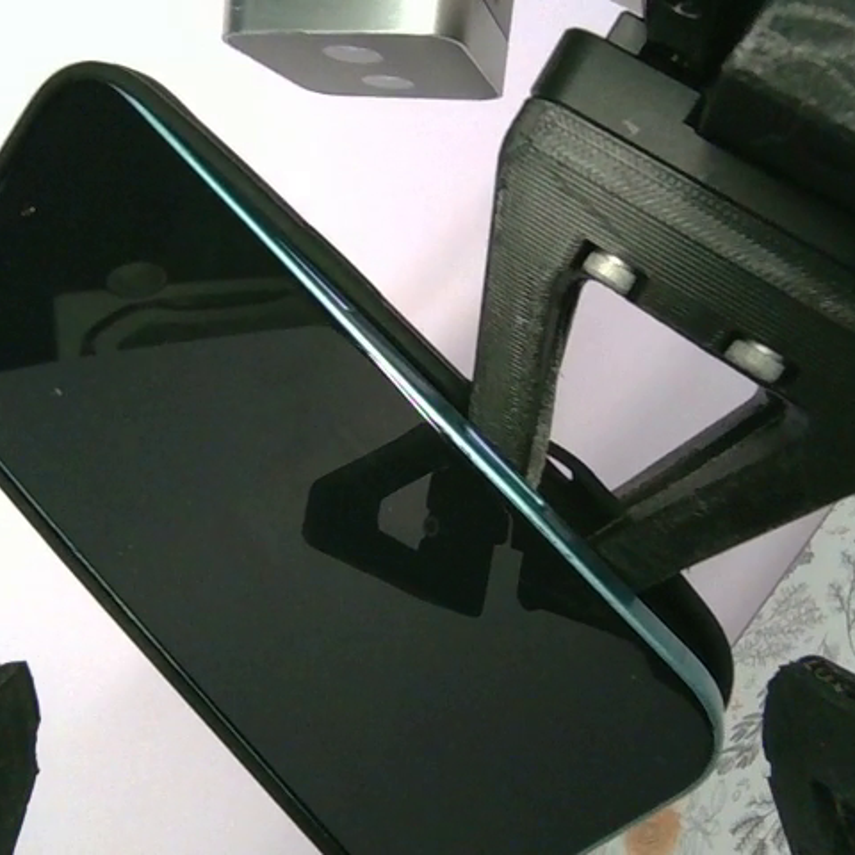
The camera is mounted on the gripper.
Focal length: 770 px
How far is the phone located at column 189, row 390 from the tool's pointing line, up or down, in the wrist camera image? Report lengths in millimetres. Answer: up 22
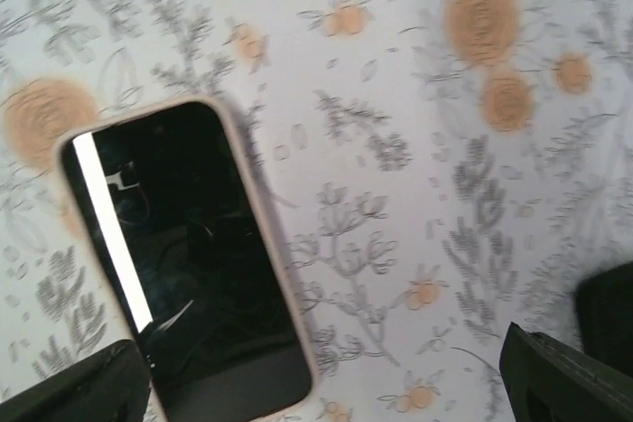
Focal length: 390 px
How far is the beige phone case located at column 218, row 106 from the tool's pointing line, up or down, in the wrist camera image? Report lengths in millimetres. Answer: up 44
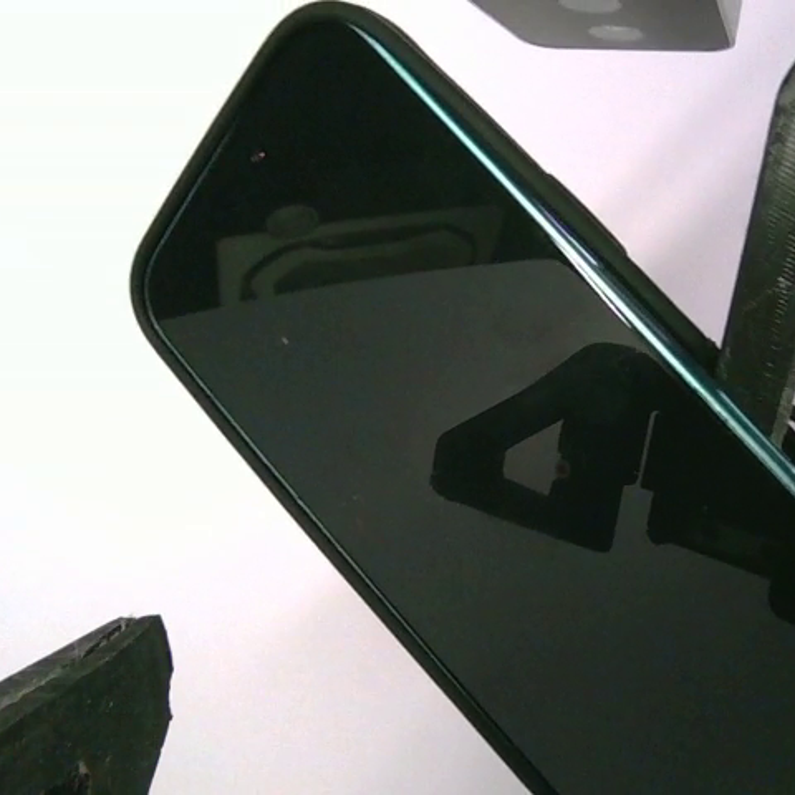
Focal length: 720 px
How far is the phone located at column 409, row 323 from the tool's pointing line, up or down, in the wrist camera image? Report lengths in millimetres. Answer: up 31
